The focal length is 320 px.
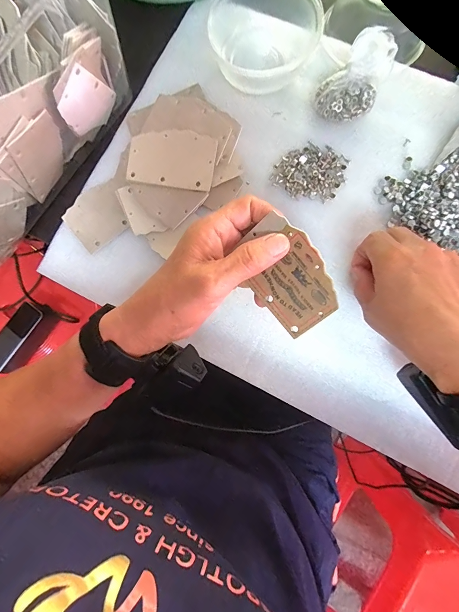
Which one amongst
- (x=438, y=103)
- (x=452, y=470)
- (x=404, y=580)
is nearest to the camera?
(x=452, y=470)

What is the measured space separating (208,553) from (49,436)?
16.0 centimetres

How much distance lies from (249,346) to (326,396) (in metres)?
0.086

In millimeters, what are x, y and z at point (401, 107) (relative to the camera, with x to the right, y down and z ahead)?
(180, -207, 332)

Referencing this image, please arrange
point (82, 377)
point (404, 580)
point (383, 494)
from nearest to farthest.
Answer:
1. point (82, 377)
2. point (404, 580)
3. point (383, 494)

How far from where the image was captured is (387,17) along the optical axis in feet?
1.102

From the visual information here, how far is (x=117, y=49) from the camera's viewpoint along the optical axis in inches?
12.44

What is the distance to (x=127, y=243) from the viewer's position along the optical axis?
331mm

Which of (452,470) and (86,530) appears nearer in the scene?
(86,530)

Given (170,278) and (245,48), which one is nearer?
(170,278)

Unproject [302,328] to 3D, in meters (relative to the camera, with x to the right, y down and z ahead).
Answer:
(0.055, 0.017, 0.242)

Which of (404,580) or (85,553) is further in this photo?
(404,580)

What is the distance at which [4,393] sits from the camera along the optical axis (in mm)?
257

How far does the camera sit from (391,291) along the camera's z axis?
228 mm

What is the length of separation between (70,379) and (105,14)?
32.7 cm

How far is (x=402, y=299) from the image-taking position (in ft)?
0.723

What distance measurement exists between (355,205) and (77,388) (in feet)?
1.005

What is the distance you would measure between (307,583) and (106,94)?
51.3 centimetres

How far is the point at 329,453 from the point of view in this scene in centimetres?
42.9

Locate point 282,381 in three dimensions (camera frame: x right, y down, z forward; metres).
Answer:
(0.051, 0.072, 0.305)

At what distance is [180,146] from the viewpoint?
0.314 metres

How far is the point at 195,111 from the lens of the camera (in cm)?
32.3

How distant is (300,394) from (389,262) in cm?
14.4
